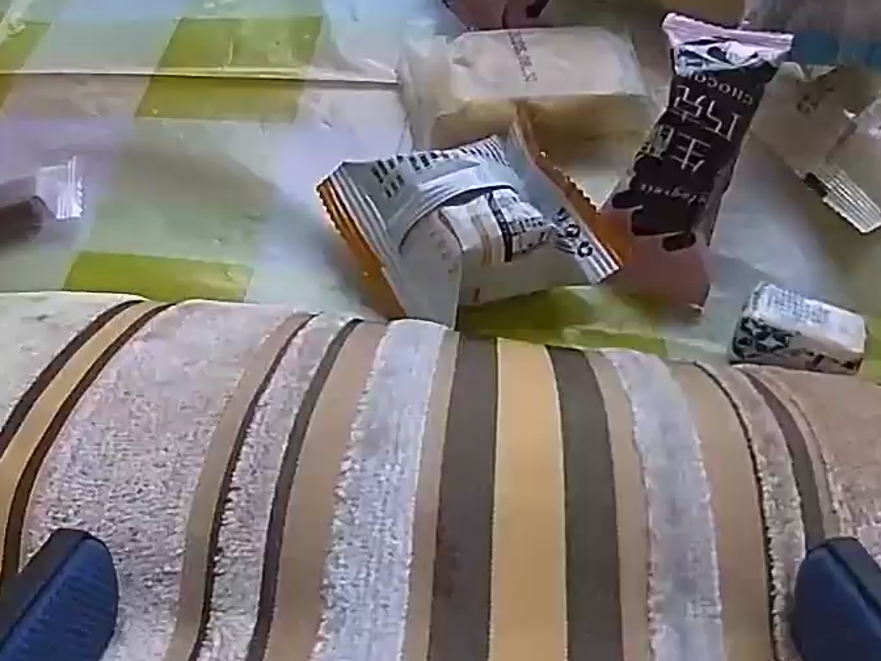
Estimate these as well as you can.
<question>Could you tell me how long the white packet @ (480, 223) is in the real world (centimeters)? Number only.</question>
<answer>6.2</answer>
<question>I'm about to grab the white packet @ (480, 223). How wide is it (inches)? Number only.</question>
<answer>1.6</answer>
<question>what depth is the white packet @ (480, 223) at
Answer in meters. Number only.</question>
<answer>0.196</answer>
